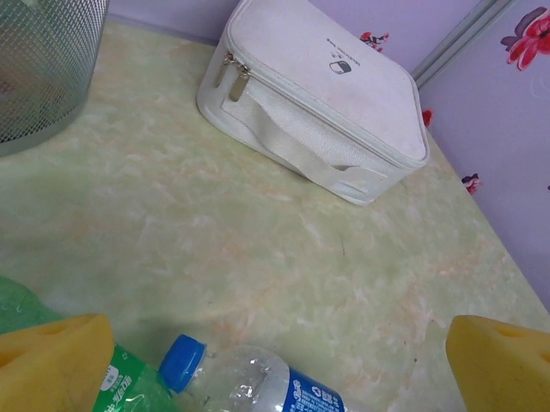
d_depth(the point at (207, 130), the point at (59, 245)) (centimeters) = 13
range the point at (192, 285) to the point at (92, 82) (centimeters) = 21
the point at (192, 285) z-depth (centimeters) = 26
the point at (170, 27) camera depth (centimeters) = 44
